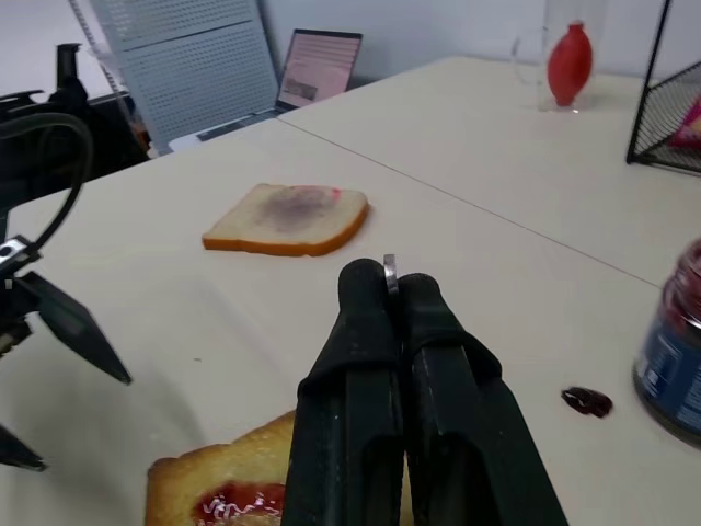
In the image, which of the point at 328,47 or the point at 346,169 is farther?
the point at 328,47

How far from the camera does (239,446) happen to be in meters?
0.204

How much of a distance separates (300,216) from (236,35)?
4.151 ft

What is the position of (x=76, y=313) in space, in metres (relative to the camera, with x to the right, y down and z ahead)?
(-0.123, 0.023, 0.195)

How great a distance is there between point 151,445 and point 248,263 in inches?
6.53

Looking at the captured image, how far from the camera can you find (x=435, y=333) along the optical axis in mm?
72

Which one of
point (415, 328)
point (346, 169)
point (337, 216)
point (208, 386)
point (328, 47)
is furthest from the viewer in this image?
point (328, 47)

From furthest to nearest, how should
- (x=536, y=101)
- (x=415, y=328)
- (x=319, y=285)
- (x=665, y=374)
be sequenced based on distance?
(x=536, y=101) > (x=319, y=285) > (x=665, y=374) > (x=415, y=328)

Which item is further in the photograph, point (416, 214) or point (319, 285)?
point (416, 214)

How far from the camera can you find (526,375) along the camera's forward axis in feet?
0.767

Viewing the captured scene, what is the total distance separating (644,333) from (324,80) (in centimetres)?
98.6

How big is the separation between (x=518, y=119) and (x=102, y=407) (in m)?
0.516

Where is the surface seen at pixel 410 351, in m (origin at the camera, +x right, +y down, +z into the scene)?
(0.011, 0.015, 0.071)

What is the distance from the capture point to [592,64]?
1.620 ft

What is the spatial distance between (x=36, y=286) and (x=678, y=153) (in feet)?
1.644

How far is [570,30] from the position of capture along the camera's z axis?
48.8 cm

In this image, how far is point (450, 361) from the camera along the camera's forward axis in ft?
0.220

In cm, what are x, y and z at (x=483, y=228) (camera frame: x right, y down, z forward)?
(11.2, -2.8, 35.2)

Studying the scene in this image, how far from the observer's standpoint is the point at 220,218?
1.439 ft

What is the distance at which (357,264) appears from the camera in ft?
0.320

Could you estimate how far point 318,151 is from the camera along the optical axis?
0.546 m

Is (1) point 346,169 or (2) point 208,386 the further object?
(1) point 346,169

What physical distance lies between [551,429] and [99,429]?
0.247 metres
